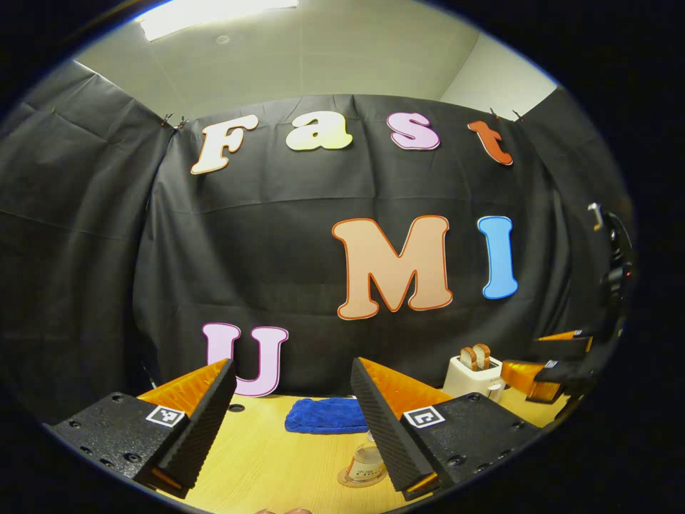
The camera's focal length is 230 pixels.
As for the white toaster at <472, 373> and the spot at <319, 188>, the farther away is the spot at <319, 188>.
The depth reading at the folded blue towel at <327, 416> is 0.439 meters.
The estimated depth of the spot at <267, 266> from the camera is 0.607 meters.
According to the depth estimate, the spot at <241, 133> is 0.693 meters from the camera.
